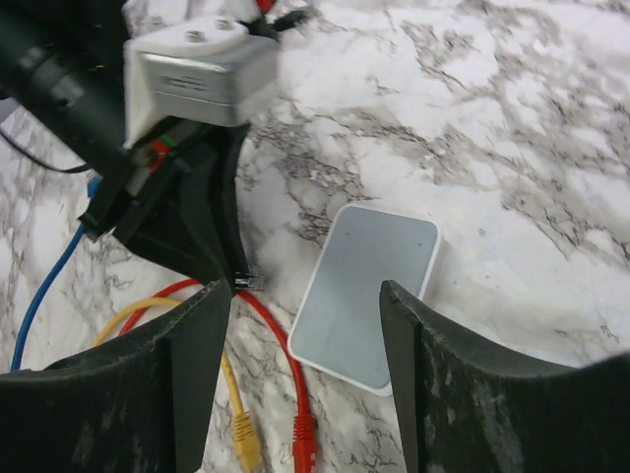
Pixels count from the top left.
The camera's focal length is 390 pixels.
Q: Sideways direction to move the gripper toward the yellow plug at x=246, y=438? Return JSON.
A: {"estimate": "left"}
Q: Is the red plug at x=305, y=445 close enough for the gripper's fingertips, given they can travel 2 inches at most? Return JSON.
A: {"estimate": false}
